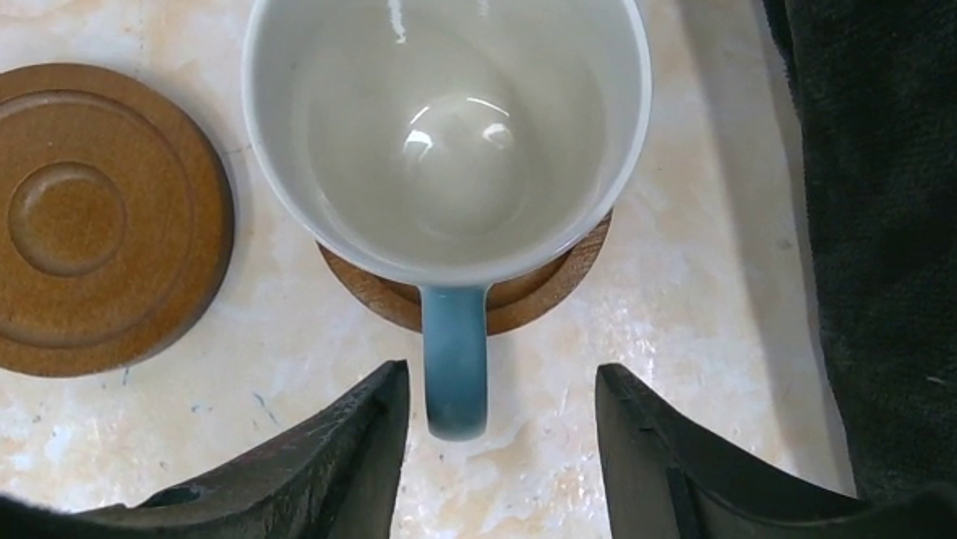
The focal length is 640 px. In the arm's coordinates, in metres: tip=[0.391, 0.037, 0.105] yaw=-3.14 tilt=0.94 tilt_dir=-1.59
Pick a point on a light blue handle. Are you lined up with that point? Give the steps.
Light blue handle: at (451, 310)
Where the gripper would land if lowered straight down: (499, 357)
Error right in the picture ≈ -0.011 m
Error up in the picture ≈ 0.014 m
Picture right, in the arm's axes = (cos(yaw), sin(yaw)) = (cos(-3.14), sin(-3.14)) = (-1.000, -0.002)
Picture up, in the arm's axes = (-sin(yaw), cos(yaw)) = (0.002, -1.000)
Move = error right · picture right + error up · picture up = -0.011 · (-1.000, -0.002) + 0.014 · (0.002, -1.000) = (0.011, -0.014) m
New position = tip + move = (0.391, 0.037) + (0.011, -0.014) = (0.402, 0.023) m
Distance to move = √(0.011² + (-0.014)²) = 0.018 m
Lined up (within 0.02 m)? 0.018 < 0.02, so yes
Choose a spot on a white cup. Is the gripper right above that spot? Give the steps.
White cup: at (448, 80)
Where the gripper would land if lowered straight down: (499, 357)
Error right in the picture ≈ -0.018 m
Error up in the picture ≈ 0.089 m
Picture right, in the arm's axes = (cos(yaw), sin(yaw)) = (cos(-3.14), sin(-3.14)) = (-1.000, -0.002)
Picture up, in the arm's axes = (-sin(yaw), cos(yaw)) = (0.002, -1.000)
Move = error right · picture right + error up · picture up = -0.018 · (-1.000, -0.002) + 0.089 · (0.002, -1.000) = (0.018, -0.089) m
New position = tip + move = (0.391, 0.037) + (0.018, -0.089) = (0.409, -0.052) m
Distance to move = √(0.018² + (-0.089)²) = 0.091 m
Lined up (within 0.02 m)? 0.091 ≥ 0.02, so no
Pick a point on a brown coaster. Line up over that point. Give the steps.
Brown coaster: at (117, 210)
Where the gripper would land if lowered straight down: (499, 357)
Error right in the picture ≈ -0.136 m
Error up in the picture ≈ 0.051 m
Picture right, in the arm's axes = (cos(yaw), sin(yaw)) = (cos(-3.14), sin(-3.14)) = (-1.000, -0.002)
Picture up, in the arm's axes = (-sin(yaw), cos(yaw)) = (0.002, -1.000)
Move = error right · picture right + error up · picture up = -0.136 · (-1.000, -0.002) + 0.051 · (0.002, -1.000) = (0.136, -0.051) m
New position = tip + move = (0.391, 0.037) + (0.136, -0.051) = (0.527, -0.014) m
Distance to move = √(0.136² + (-0.051)²) = 0.145 m
Lined up before moving (within 0.02 m)? 0.145 ≥ 0.02, so no
